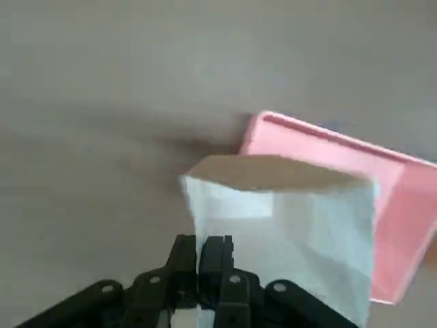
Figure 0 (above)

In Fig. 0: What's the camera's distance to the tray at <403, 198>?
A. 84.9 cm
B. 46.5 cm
B. 46.5 cm
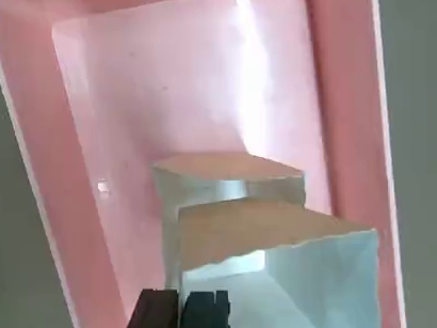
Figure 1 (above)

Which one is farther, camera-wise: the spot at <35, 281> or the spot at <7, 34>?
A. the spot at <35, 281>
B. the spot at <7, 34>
A. the spot at <35, 281>
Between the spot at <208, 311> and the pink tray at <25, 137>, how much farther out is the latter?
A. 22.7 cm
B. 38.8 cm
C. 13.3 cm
C. 13.3 cm
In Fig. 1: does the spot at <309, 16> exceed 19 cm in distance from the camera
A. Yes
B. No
A. Yes
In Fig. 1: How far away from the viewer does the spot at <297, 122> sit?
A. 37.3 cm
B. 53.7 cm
A. 37.3 cm
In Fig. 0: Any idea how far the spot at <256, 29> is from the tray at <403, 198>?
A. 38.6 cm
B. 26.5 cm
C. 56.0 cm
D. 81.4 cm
A. 38.6 cm
